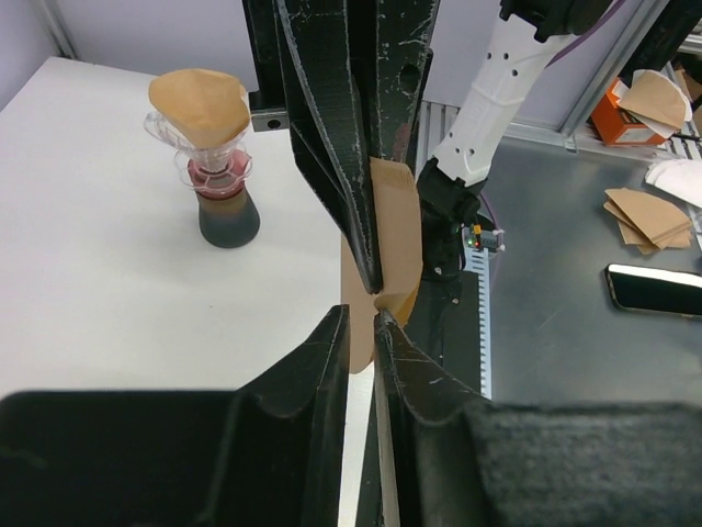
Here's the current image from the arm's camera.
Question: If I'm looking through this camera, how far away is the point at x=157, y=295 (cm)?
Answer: The point at x=157, y=295 sits about 59.3 centimetres away.

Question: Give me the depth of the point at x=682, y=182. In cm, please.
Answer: It's roughly 79.6 centimetres from the lens.

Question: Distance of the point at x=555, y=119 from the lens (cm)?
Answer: 85.1 centimetres or so.

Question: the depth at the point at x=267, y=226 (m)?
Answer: Its depth is about 0.672 metres.

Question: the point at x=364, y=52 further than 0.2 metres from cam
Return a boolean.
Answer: false

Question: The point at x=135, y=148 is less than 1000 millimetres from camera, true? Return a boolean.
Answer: true

